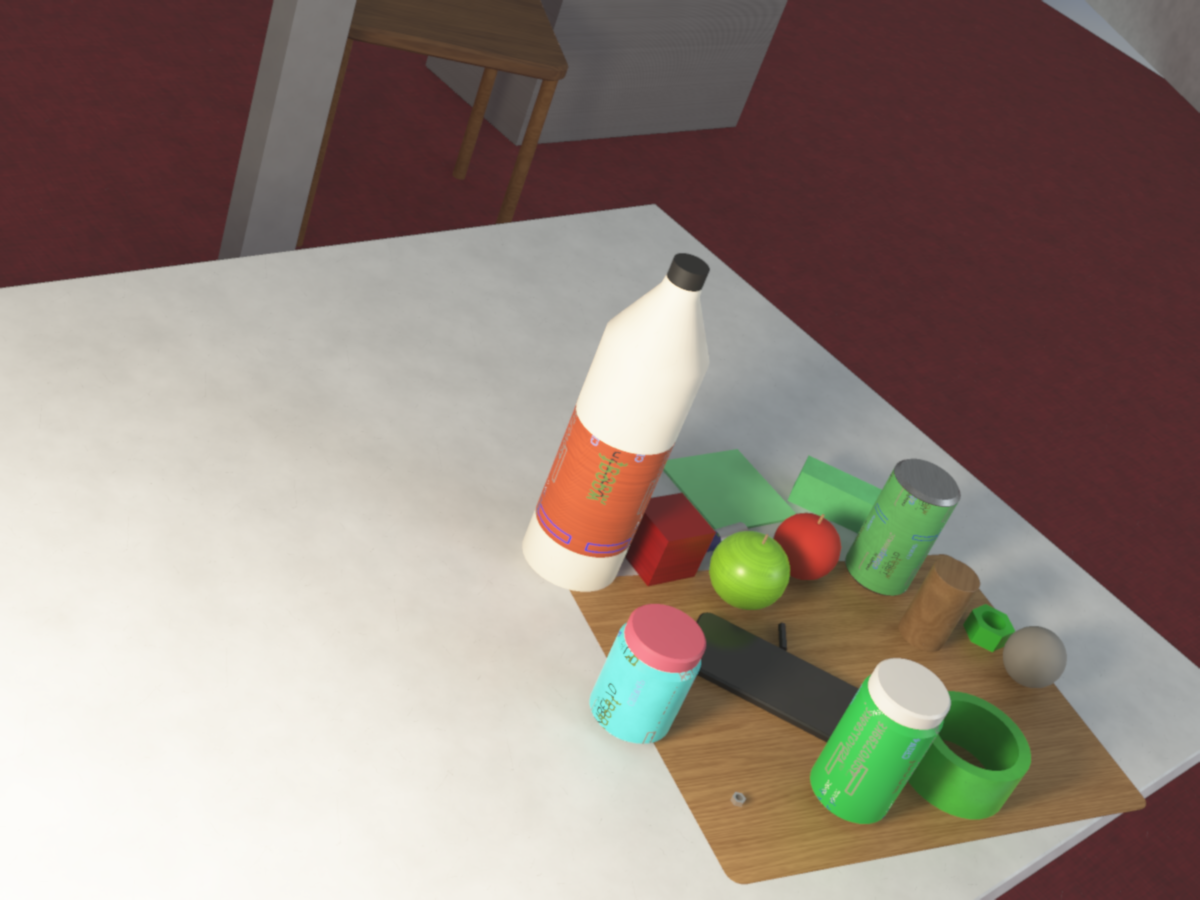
[request] Length of the straight line joining the spot at pixel (539, 170) and the block at pixel (833, 494) (feet)?
[reply] My estimate is 7.1 ft.
[request] How far away from the viewer does the block at pixel (833, 494) sit (feet)?
[reply] It's 5.2 ft away.
[request] Find the distance between the phone at pixel (772, 678) and the ball at pixel (1034, 657). Answer in feet.
[reply] Best guess: 0.8 ft.
[request] Depth of the ball at pixel (1034, 657) from the viewer (feet)?
[reply] Close to 4.7 ft.
